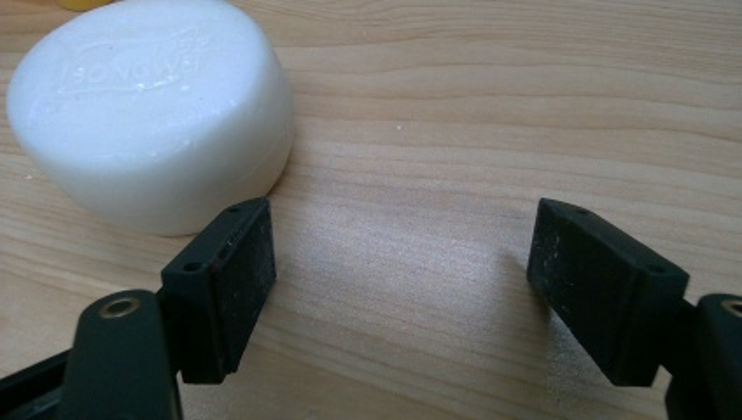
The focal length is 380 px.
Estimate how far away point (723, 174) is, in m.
0.119
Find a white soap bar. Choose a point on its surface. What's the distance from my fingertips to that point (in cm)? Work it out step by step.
Where the fingertips would meet: at (400, 232), depth: about 11.2 cm
White soap bar: at (151, 100), depth: about 8.5 cm
Ahead = object depth - fingertip depth = 8.5 - 11.2 = -2.7 cm
Right of the fingertips: about -5.8 cm
Down from the fingertips: about -3.1 cm
Total distance = sqrt(ahead^2 + right^2 + down^2) = sqrt((-2.7)^2 + (-5.8)^2 + (-3.1)^2) = 7.1 cm
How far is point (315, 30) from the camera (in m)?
0.153
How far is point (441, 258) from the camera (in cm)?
10.6
